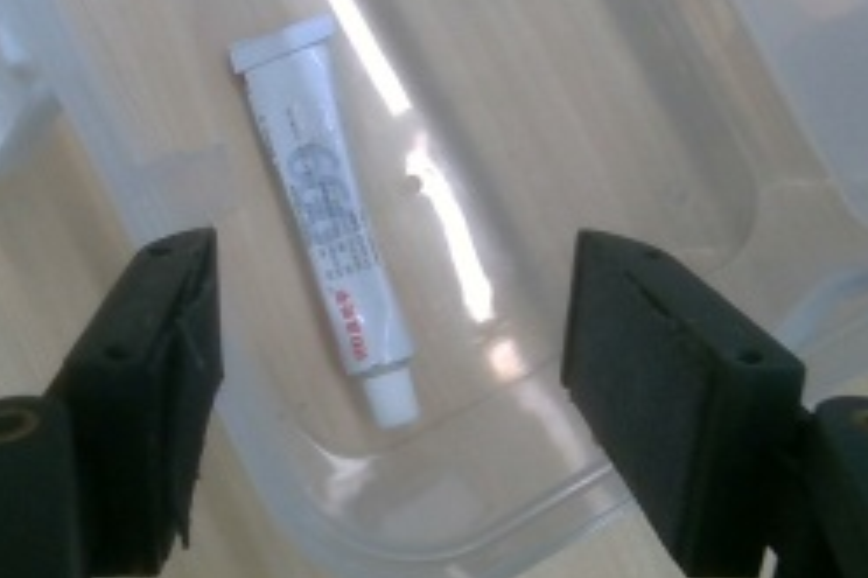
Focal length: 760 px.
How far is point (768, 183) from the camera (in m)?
0.257
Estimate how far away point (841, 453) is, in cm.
6.2
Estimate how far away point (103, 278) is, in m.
0.241
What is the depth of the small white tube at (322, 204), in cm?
23.0
